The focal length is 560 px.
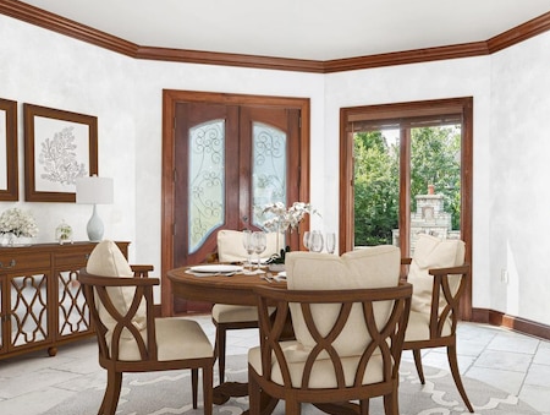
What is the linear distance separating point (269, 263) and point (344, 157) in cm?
304

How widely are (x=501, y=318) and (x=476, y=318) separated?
0.30 m

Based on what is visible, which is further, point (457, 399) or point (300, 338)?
point (457, 399)

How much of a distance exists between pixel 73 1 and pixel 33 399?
10.0ft

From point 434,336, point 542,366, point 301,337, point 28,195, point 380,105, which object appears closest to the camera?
point 301,337

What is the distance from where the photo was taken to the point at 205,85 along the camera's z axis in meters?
6.04

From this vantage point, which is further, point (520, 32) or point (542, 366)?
point (520, 32)

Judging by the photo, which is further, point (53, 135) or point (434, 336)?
point (53, 135)

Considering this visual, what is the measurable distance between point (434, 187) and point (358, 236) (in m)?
0.99

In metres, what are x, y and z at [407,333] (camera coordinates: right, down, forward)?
(0.70, 0.67, 2.95)

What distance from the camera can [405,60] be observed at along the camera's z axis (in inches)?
231

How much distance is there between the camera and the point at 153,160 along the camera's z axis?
5.85 metres

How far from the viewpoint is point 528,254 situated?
4.96 meters

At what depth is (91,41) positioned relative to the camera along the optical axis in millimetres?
5371

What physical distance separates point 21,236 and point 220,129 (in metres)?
2.40

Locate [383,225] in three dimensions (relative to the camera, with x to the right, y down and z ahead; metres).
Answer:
(1.19, 0.20, 6.10)

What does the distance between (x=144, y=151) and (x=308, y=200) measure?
1.82m

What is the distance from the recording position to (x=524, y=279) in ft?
16.4

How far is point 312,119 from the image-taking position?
20.6 ft

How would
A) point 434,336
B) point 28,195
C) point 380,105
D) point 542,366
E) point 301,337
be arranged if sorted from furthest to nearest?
point 380,105
point 28,195
point 542,366
point 434,336
point 301,337

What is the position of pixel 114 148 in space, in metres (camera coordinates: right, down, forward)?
(-1.55, -0.57, 5.59)

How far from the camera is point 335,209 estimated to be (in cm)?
623

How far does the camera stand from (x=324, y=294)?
207cm
